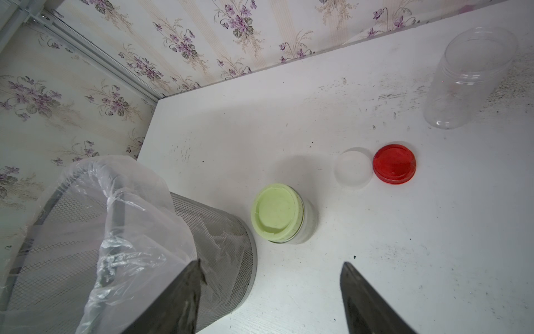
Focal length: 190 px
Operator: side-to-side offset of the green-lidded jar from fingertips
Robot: 1.9 cm to the right
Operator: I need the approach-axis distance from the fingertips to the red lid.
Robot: 22.6 cm
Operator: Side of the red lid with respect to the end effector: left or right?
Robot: right
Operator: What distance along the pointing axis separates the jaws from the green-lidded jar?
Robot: 15.5 cm
